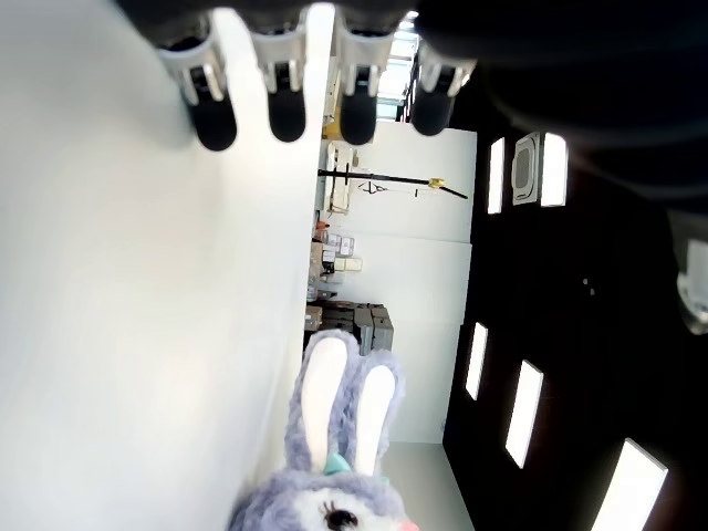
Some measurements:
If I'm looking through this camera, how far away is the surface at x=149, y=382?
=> 4.5 inches
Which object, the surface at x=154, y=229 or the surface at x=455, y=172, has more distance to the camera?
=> the surface at x=455, y=172
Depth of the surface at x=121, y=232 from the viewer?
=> 3.6 inches
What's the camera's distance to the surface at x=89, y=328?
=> 3.2 inches
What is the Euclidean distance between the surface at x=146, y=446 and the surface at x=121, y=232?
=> 2.5 inches
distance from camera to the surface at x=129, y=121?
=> 3.3 inches
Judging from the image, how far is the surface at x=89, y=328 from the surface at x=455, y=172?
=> 155.6 inches
